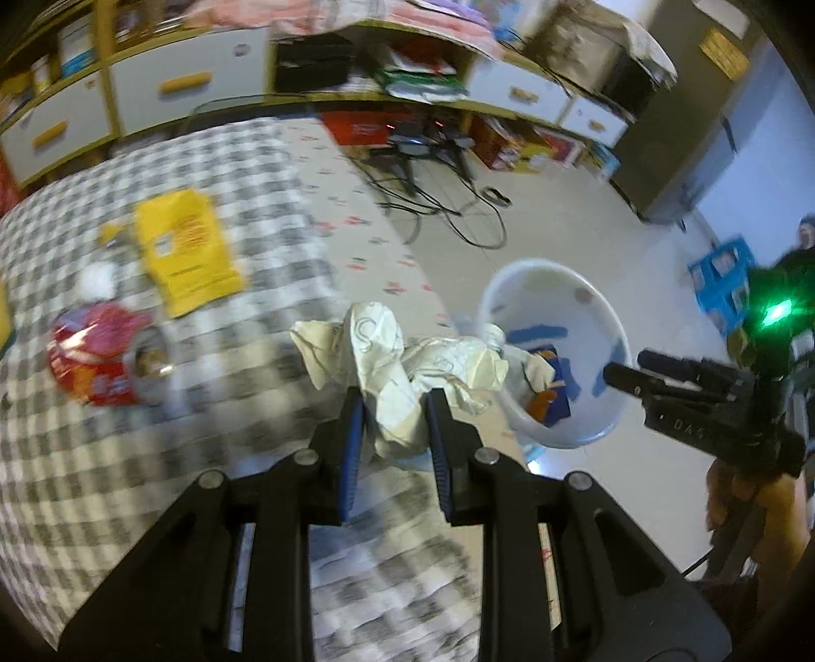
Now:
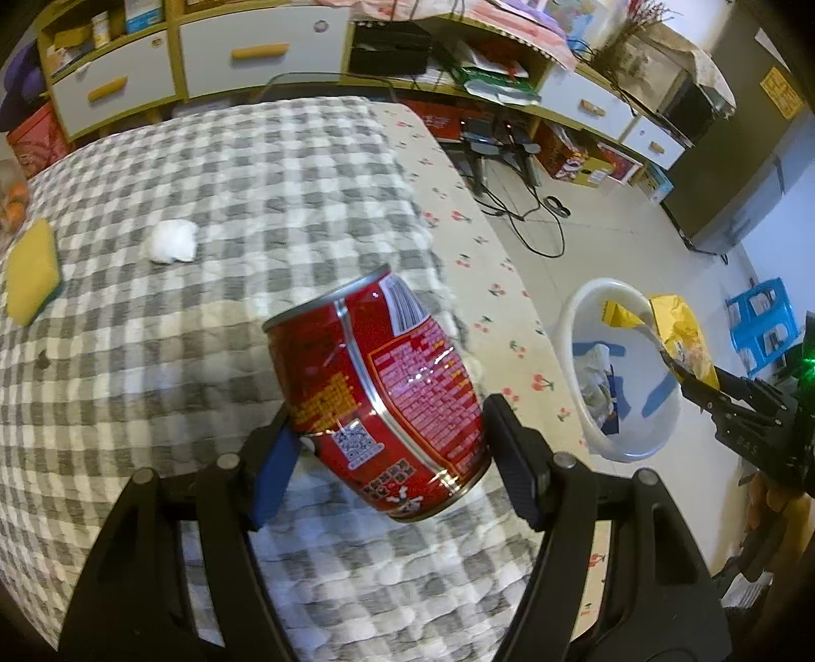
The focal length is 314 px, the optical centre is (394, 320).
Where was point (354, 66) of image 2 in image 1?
[278, 85]
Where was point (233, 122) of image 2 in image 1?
[151, 160]
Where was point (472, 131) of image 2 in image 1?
[400, 133]
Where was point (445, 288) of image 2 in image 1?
[336, 294]
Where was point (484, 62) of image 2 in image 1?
[407, 64]
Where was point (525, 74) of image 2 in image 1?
[451, 70]
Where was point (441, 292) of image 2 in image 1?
[331, 298]
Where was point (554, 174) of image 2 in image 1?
[491, 165]
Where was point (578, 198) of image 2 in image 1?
[519, 186]
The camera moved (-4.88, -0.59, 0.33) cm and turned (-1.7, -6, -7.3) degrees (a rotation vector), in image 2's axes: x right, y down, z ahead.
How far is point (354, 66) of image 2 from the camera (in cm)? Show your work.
Same point in image 1: (278, 85)
Lens distortion: too large to triangulate
Estimated depth: about 53.0 cm
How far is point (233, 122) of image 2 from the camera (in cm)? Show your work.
Same point in image 1: (151, 160)
Lens distortion: too large to triangulate
Estimated depth: about 24.8 cm
